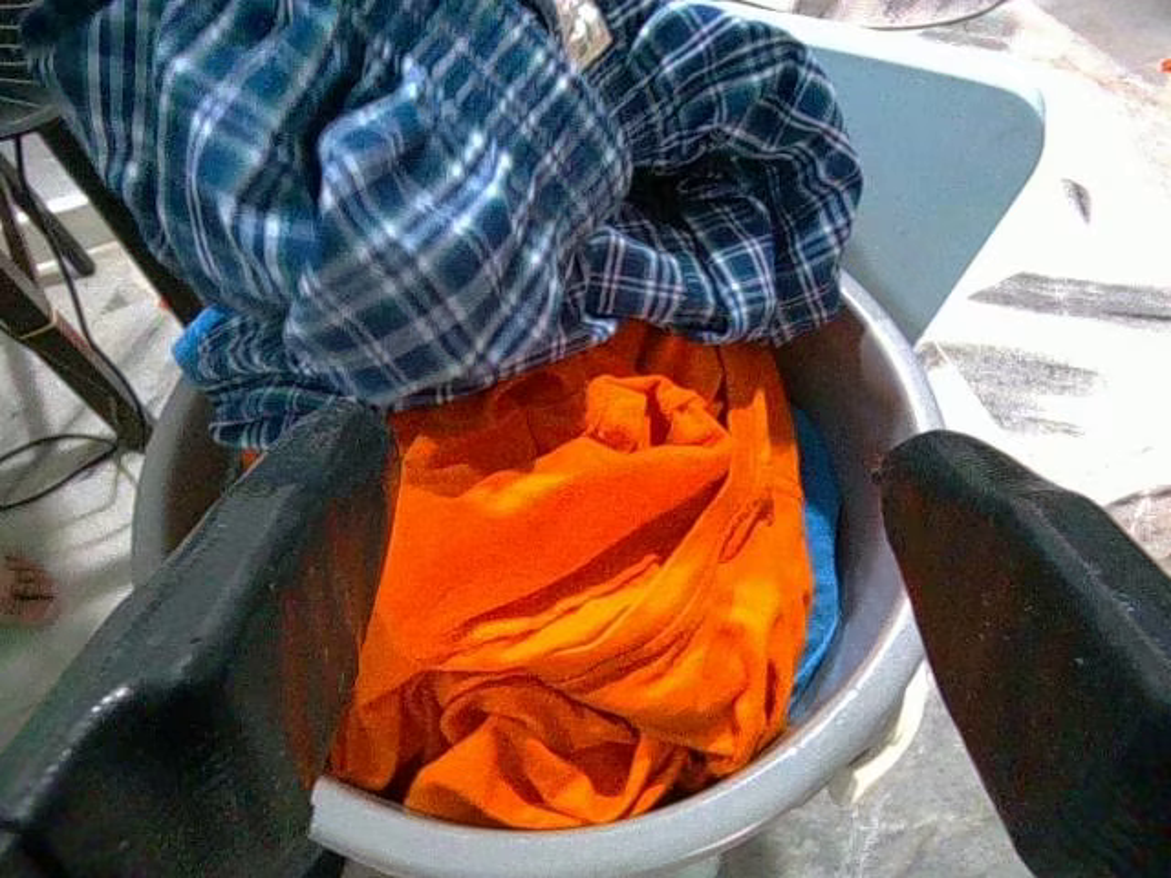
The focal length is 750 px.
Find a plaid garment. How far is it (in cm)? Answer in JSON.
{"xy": [408, 209], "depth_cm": 18.2}
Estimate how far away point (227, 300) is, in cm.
21.6
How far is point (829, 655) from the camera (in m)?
0.301
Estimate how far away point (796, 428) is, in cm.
36.7
